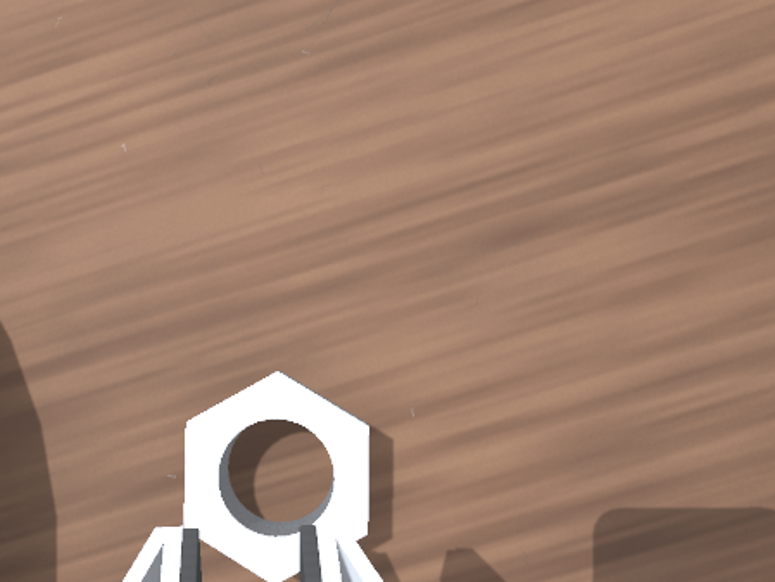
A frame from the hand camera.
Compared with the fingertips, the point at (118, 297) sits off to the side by 0.03 m to the left.
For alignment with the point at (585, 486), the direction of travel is right.
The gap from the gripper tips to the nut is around 0.07 m.
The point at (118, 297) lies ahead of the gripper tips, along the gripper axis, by 0.10 m.
